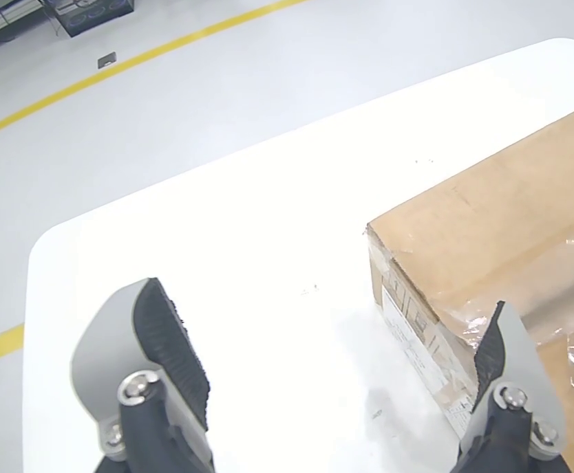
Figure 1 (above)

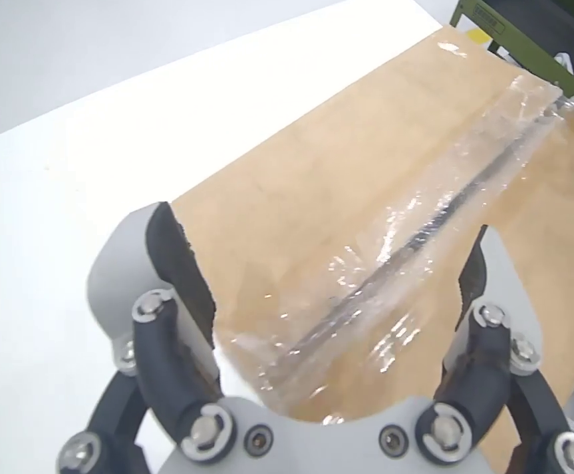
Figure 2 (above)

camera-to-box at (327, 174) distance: 211 millimetres
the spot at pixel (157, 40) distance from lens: 1335 millimetres
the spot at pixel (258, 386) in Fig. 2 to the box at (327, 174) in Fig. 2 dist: 132 millimetres
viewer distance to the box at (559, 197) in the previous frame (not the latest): 220 millimetres
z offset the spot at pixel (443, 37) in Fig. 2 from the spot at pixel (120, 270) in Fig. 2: 157 millimetres
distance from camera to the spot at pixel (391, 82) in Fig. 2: 236 millimetres
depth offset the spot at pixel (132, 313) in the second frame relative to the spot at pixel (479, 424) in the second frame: 31 millimetres
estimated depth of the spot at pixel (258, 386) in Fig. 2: 168 millimetres
